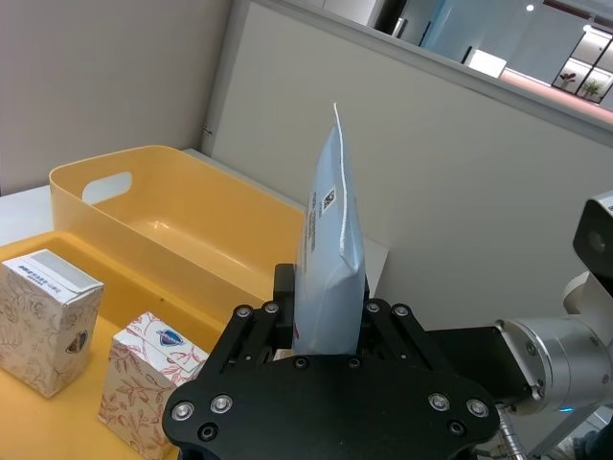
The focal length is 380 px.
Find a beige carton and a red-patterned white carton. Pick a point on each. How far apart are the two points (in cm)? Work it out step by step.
Beige carton: at (48, 307), depth ≈ 26.4 cm
Red-patterned white carton: at (148, 379), depth ≈ 25.1 cm
Gap in the image plane ≈ 9.0 cm
Depth gap = 26.4 − 25.1 = 1.3 cm
Straight-line distance = √(gap in the image plane² + depth gap²) = √(9.0² + 1.3²) = 9.1 cm
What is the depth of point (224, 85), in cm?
79.2
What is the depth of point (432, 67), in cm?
61.9
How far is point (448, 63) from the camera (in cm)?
60.8
